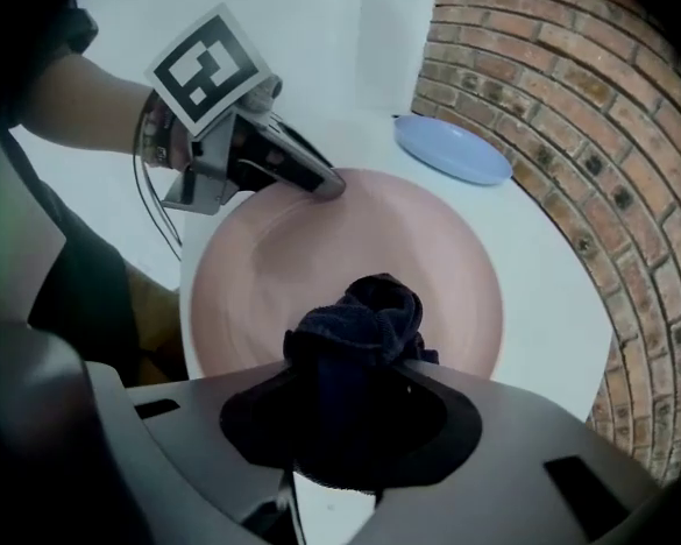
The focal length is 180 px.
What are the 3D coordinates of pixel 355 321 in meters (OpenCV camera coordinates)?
(0.008, 0.028, 0.098)

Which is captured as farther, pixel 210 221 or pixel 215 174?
pixel 210 221

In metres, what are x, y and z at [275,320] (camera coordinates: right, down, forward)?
(-0.053, 0.039, 0.138)

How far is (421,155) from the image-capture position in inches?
9.24

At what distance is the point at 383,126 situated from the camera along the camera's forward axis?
1.112ft

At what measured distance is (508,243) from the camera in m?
0.180

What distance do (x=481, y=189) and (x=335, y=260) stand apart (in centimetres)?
28.6

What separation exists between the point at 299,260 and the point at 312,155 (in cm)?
10.4

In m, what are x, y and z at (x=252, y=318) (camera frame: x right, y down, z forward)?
(-0.074, 0.039, 0.139)

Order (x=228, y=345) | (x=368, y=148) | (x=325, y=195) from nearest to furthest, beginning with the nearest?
1. (x=228, y=345)
2. (x=325, y=195)
3. (x=368, y=148)

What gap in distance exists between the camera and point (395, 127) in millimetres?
262

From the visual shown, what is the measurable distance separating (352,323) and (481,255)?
0.488 ft

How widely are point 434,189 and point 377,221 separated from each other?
0.423 feet

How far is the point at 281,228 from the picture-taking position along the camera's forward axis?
173mm

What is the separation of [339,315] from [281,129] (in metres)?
0.158

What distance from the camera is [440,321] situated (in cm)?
13.4

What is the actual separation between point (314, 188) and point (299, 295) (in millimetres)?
103

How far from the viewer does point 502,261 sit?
0.550 ft

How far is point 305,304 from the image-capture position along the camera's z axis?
5.65 inches

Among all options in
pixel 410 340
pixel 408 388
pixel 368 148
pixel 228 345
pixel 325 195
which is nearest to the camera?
pixel 408 388

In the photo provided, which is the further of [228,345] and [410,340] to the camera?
[228,345]

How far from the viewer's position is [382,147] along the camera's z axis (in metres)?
0.281

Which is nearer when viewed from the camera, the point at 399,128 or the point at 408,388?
the point at 408,388
